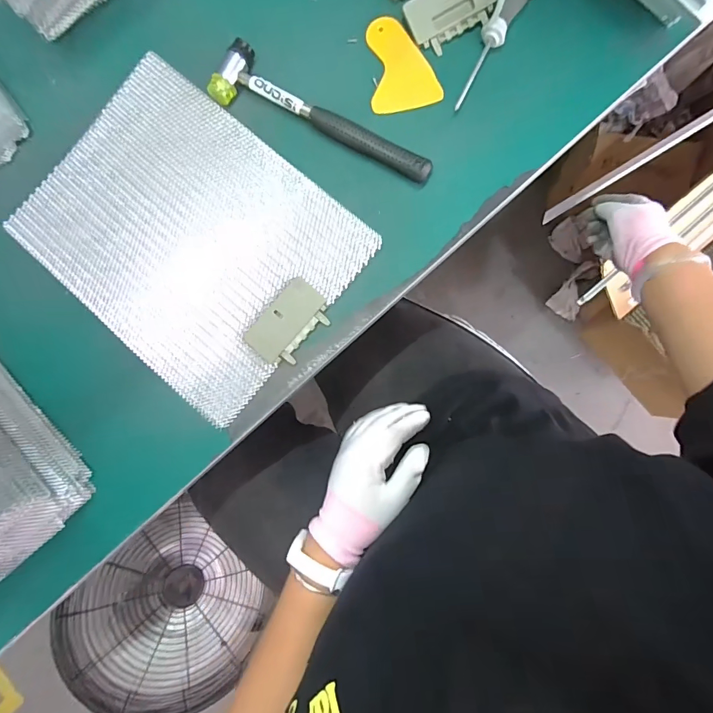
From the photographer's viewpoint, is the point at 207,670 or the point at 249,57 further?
the point at 207,670

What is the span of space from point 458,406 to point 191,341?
31.4 cm

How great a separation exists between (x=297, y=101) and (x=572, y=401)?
39.60 inches

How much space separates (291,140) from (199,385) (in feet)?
0.871

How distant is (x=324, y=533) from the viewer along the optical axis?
380 mm

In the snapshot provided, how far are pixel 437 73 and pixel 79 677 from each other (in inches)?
43.44

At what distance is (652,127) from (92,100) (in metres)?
1.084

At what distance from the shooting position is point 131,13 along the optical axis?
457 mm

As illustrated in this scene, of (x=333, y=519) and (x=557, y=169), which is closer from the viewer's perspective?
(x=333, y=519)

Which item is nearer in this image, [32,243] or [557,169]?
[32,243]

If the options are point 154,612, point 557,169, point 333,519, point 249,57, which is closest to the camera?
point 333,519

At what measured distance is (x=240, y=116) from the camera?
0.427 meters

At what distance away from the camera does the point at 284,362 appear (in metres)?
0.414

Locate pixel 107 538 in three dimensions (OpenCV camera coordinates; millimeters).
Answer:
(-334, 245, 549)

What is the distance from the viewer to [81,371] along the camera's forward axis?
53.1cm

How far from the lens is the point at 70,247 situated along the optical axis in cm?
43.4

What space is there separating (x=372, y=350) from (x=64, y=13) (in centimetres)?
60.7

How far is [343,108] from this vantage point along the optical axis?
16.52 inches

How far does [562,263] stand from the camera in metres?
1.111

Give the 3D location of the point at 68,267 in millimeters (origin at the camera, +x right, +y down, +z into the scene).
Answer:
(-303, -93, 433)

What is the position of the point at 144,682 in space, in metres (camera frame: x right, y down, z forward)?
(-0.410, 0.631, 0.786)

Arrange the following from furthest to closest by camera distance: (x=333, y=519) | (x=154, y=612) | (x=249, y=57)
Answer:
(x=154, y=612), (x=249, y=57), (x=333, y=519)

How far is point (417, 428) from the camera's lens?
0.394 meters
